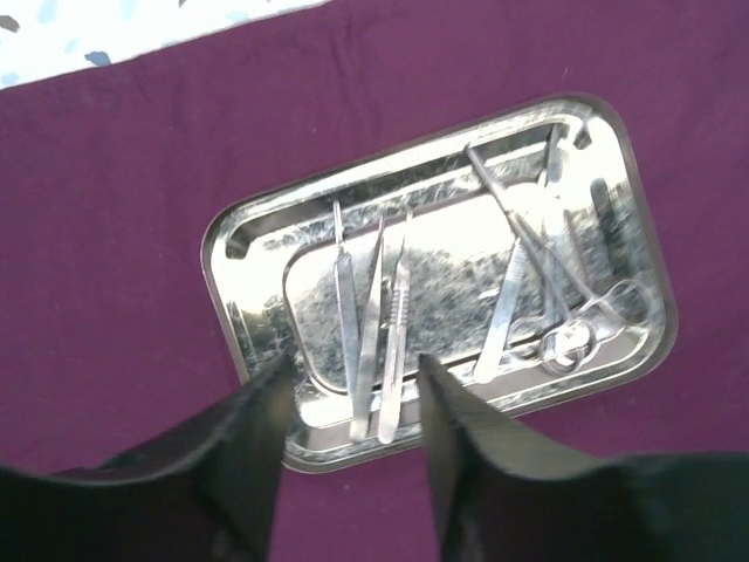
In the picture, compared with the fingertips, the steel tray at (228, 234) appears higher.
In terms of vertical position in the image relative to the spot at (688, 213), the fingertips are further down.
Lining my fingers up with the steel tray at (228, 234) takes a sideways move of 81 mm left.
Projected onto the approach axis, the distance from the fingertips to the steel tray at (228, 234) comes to 121 mm.
